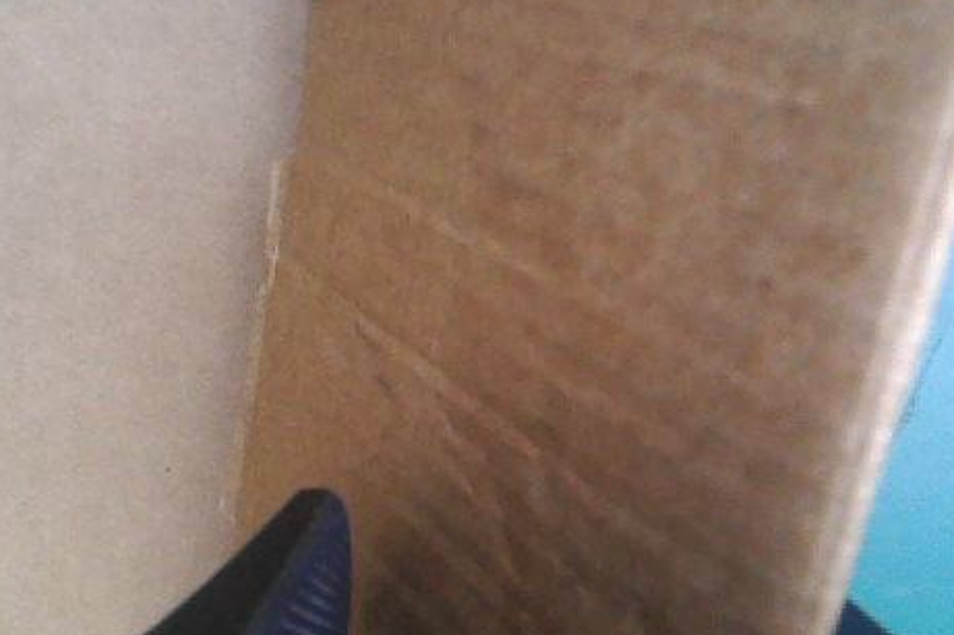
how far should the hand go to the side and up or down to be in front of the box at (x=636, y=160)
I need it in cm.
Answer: Right: 1.0 cm, up: 5.2 cm
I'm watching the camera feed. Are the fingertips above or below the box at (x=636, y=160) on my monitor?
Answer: Below
